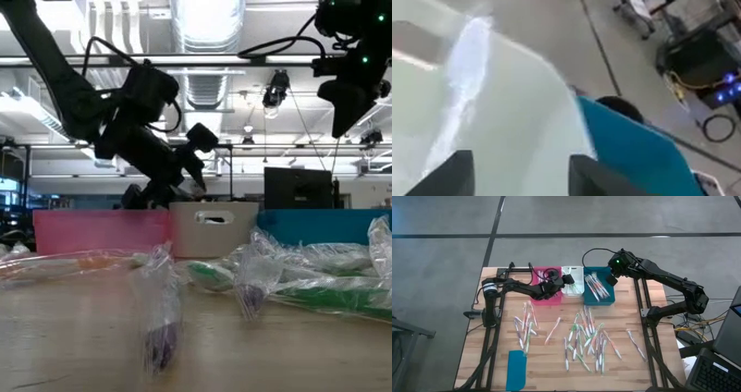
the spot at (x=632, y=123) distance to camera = 0.32 meters
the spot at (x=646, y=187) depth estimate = 0.38 meters
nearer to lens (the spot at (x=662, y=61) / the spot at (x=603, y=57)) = The spot at (x=603, y=57)
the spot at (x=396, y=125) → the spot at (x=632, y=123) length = 0.17 meters
